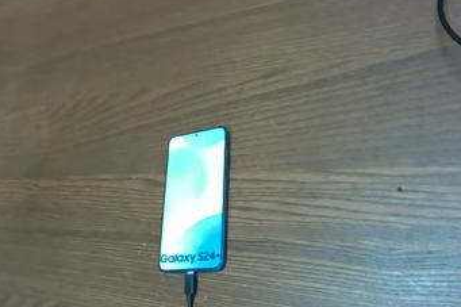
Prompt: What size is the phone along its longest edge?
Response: 15.6cm.

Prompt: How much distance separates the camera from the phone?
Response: 48.4cm.

